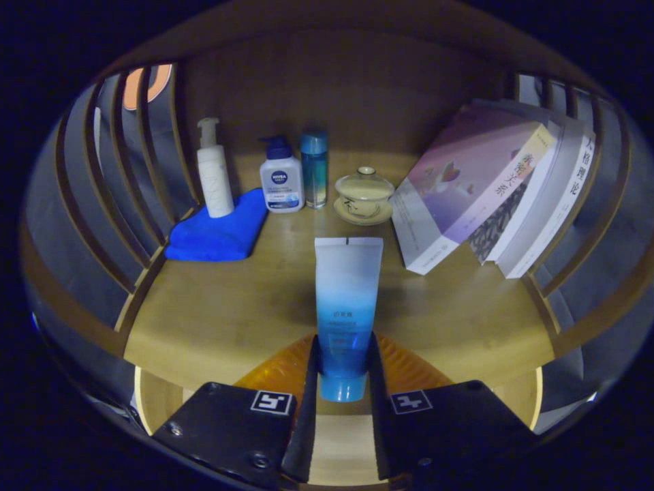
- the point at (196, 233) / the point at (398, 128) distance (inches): 13.0
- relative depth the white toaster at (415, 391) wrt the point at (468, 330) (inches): Not in this picture
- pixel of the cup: (363, 196)
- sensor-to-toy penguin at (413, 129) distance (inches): Not found
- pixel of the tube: (347, 301)
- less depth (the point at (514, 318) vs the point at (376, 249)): point at (376, 249)
